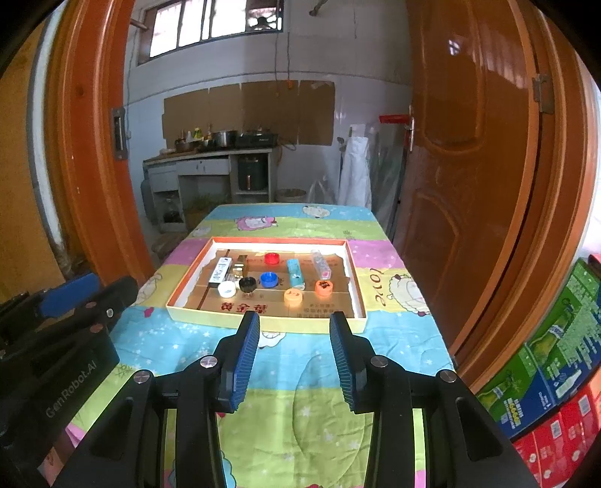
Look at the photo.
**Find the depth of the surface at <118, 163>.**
I'd estimate 29.5 cm.

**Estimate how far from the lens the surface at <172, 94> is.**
Approximately 175.1 cm.

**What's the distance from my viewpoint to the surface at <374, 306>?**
The surface at <374, 306> sits about 36.2 cm away.

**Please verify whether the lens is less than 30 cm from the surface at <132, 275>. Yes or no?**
No

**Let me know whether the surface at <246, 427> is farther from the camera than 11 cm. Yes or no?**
Yes

